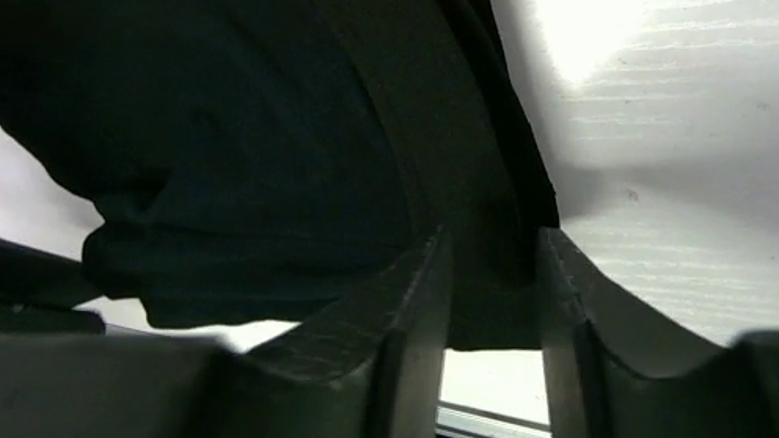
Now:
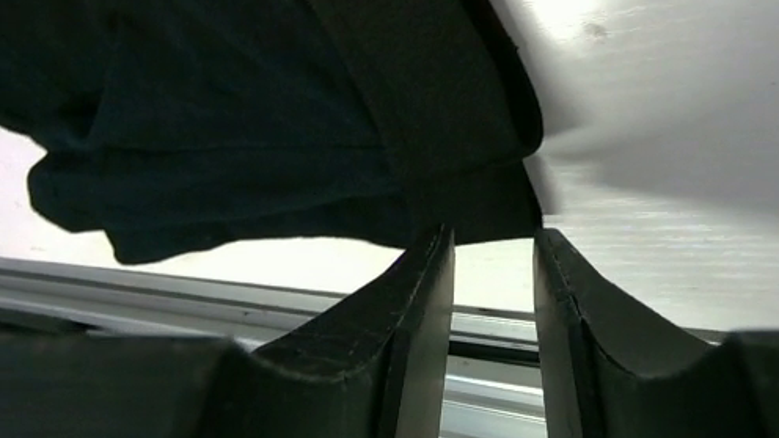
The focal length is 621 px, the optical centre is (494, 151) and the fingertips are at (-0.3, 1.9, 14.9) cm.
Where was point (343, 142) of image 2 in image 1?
[381, 241]
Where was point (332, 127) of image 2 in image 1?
[373, 228]
